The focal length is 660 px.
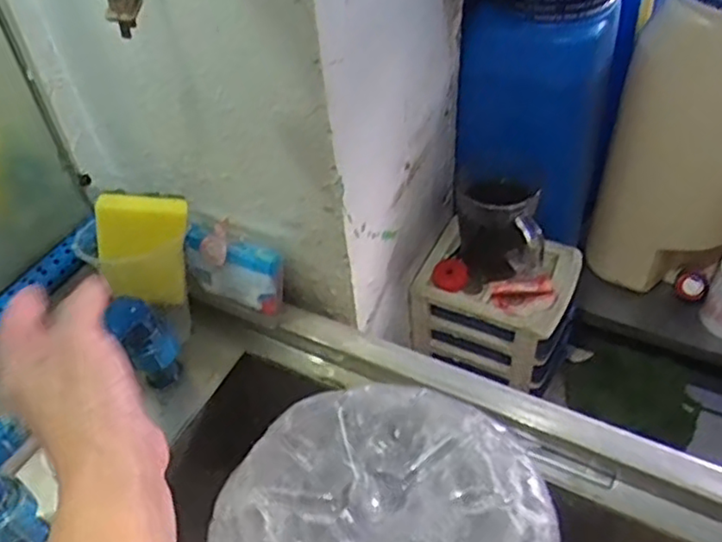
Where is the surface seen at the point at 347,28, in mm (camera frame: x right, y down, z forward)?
(-9, -164, 447)

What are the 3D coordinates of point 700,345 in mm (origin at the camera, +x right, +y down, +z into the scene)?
(454, 100, 877)

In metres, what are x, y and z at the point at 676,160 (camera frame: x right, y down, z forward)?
(0.472, -0.166, 0.978)

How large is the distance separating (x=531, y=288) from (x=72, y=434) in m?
0.536

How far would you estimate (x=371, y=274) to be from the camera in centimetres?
62.6

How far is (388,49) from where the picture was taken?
519 mm

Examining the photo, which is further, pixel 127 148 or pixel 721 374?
pixel 721 374

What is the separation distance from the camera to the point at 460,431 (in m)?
0.367

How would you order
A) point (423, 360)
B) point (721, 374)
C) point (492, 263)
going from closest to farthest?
point (423, 360)
point (492, 263)
point (721, 374)

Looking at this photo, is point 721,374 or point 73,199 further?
point 721,374

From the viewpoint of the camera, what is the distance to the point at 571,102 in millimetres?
722

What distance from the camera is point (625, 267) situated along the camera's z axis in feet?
4.345

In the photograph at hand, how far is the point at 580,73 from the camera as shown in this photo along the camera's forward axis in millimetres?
691

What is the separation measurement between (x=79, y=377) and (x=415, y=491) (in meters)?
0.181

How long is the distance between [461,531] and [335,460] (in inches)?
3.21

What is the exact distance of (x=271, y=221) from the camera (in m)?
0.580

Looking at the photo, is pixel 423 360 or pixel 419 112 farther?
pixel 419 112

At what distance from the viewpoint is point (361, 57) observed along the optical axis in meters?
0.482

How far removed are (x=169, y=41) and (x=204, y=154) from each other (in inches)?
3.91

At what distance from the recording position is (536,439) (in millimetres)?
520

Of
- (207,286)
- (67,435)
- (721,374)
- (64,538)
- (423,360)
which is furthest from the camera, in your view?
(721,374)

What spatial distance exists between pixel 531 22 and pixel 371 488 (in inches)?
19.05

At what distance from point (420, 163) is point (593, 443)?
31.0 cm
